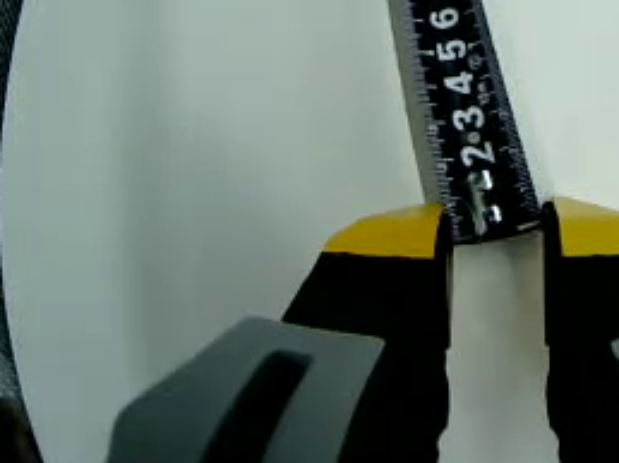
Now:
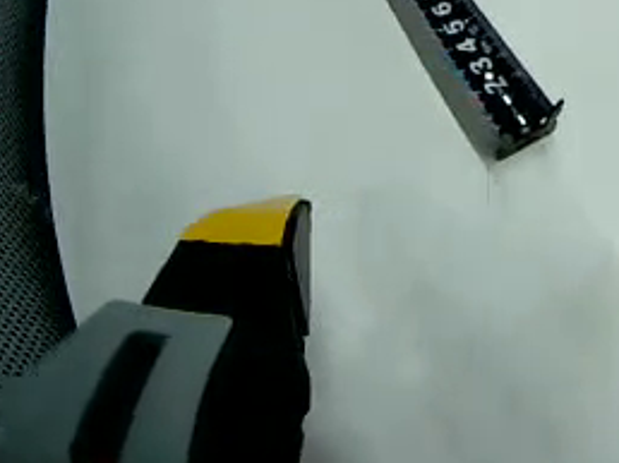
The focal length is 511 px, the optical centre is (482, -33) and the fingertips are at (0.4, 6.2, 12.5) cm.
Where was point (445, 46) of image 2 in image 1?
[422, 53]
